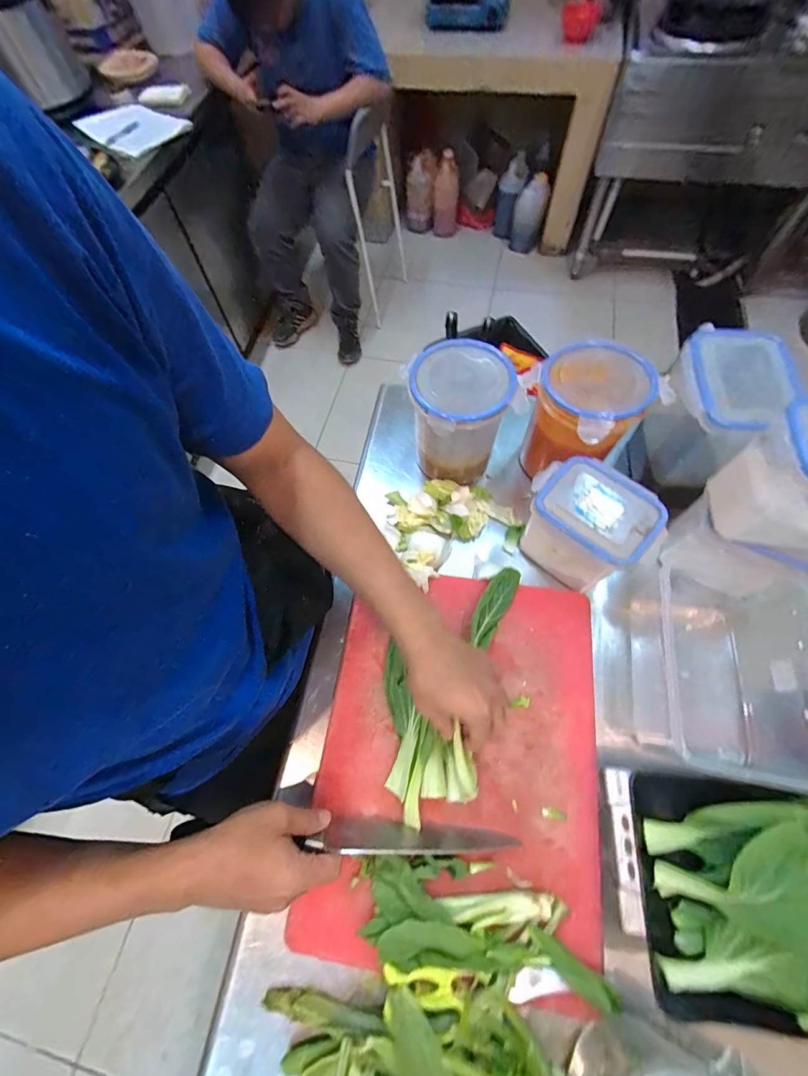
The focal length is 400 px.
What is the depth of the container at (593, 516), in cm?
49.3
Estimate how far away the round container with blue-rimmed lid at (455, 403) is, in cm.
55.6
